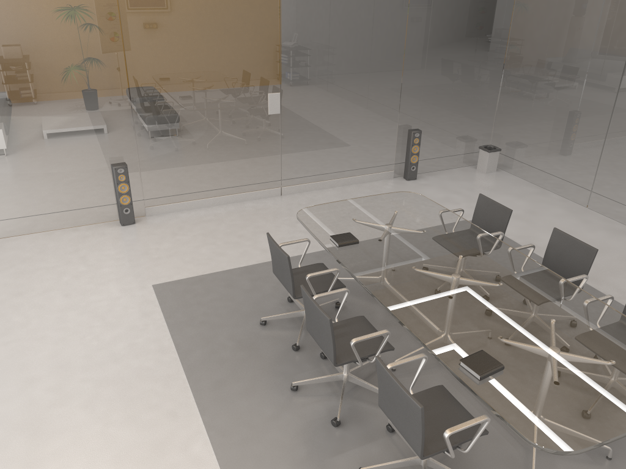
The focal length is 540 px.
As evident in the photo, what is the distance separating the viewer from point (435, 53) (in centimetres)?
714

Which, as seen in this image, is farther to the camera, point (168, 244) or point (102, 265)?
point (168, 244)

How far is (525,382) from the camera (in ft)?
9.45

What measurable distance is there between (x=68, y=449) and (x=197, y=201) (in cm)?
367

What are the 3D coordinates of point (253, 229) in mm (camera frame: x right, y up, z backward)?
(-672, 52, -6111)

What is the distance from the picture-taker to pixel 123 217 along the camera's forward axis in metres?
6.08

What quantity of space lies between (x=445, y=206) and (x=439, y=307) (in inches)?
138

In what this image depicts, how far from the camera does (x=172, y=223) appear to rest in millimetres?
6226

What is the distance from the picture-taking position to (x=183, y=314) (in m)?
4.62

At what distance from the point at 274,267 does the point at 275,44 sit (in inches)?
120

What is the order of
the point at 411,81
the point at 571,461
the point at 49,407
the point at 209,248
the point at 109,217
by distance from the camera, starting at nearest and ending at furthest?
the point at 571,461 → the point at 49,407 → the point at 209,248 → the point at 109,217 → the point at 411,81

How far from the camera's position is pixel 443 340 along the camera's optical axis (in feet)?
10.5

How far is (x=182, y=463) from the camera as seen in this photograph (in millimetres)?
3249

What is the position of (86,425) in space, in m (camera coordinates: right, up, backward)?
(-1.46, -1.23, -3.50)

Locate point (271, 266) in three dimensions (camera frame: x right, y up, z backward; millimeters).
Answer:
(-415, -318, -5370)

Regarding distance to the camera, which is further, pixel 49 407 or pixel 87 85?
pixel 87 85

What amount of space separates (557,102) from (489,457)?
522 centimetres

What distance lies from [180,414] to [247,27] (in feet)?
13.8

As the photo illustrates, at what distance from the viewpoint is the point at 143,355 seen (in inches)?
162

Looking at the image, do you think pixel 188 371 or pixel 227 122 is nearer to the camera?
pixel 188 371

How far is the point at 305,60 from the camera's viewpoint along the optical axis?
21.0 feet

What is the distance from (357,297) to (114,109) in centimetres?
326

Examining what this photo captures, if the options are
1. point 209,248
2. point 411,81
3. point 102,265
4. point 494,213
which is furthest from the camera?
point 411,81
